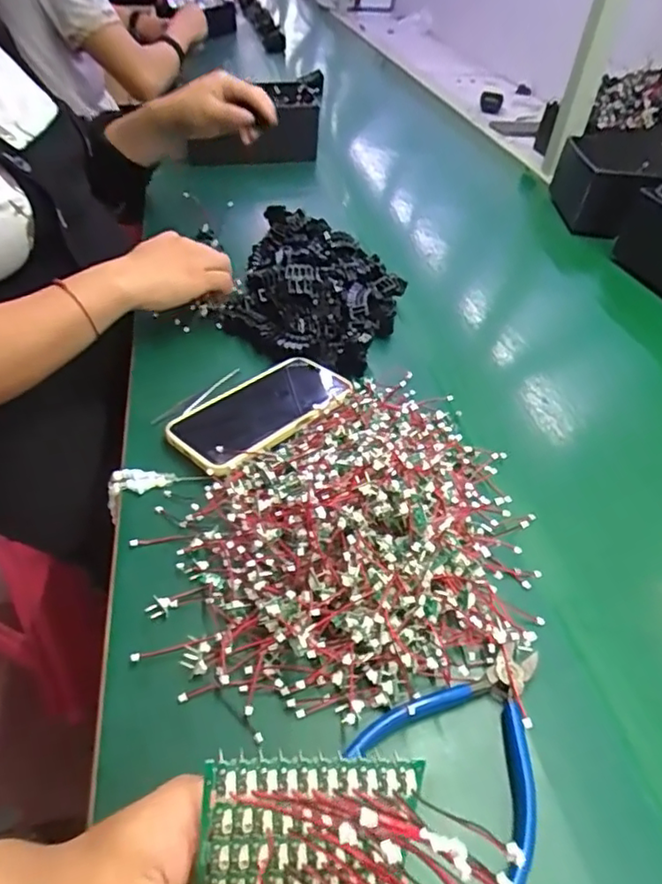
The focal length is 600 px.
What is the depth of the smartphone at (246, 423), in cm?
53.0
